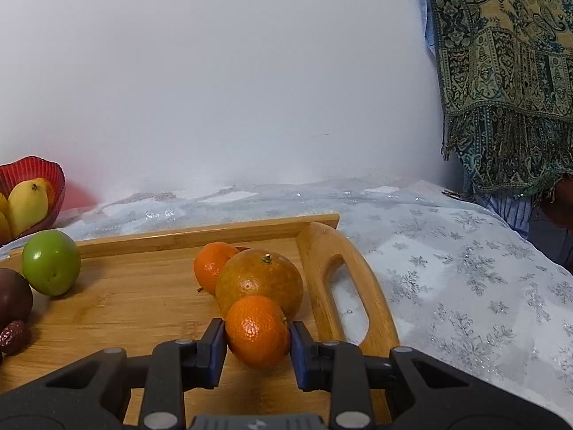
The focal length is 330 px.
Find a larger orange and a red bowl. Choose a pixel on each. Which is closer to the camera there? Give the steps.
Larger orange: pixel (256, 323), depth ≈ 13.0 cm
Red bowl: pixel (2, 179), depth ≈ 49.2 cm
Depths: 13.0 < 49.2
Closer: larger orange
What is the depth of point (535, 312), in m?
0.19
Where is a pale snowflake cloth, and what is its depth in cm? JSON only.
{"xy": [474, 297], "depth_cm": 21.9}
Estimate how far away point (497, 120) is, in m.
0.38
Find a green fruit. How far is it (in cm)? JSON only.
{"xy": [49, 257], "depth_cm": 23.6}
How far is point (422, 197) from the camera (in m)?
0.43
